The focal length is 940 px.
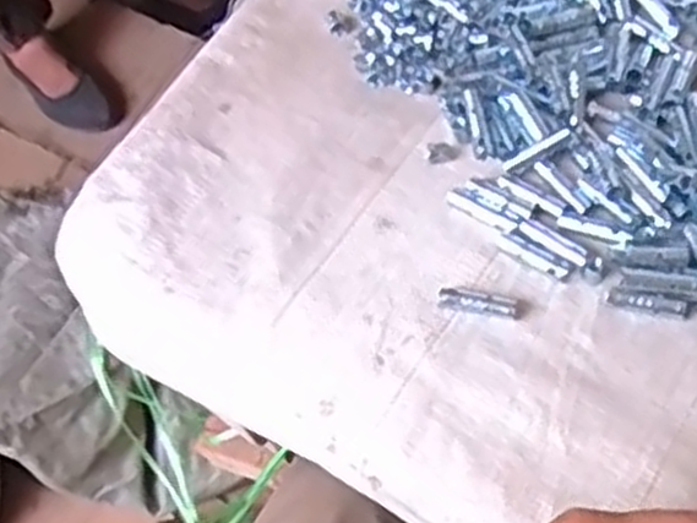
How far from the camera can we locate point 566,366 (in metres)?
0.468

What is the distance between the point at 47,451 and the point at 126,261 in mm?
428

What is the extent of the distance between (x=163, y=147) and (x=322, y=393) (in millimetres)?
184

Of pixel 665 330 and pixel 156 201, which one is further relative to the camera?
pixel 156 201

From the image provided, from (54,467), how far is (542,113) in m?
0.592

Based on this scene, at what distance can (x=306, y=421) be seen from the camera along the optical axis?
1.601 feet

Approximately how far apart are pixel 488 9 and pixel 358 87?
9.5cm

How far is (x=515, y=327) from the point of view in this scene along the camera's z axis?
1.589 ft

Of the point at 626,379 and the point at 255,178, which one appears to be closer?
the point at 626,379

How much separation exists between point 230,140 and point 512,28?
0.591 feet

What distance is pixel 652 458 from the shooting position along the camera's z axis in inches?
17.20

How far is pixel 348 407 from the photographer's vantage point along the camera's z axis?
1.564 ft

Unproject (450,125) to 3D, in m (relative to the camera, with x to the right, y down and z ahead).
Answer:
(0.060, -0.079, 0.548)

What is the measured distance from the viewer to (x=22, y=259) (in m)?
1.126

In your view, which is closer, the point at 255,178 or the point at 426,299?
the point at 426,299

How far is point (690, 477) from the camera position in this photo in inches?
16.93

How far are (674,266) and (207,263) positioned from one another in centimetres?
25.0

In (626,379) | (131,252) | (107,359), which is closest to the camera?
(626,379)

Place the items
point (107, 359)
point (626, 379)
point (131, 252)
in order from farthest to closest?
1. point (107, 359)
2. point (131, 252)
3. point (626, 379)

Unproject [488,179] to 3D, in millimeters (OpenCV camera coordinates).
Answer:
(79, -46, 526)

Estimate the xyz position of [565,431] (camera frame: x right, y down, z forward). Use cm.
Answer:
(10.6, 8.3, 45.0)

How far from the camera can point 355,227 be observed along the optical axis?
20.96 inches

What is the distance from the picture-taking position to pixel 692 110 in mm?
513
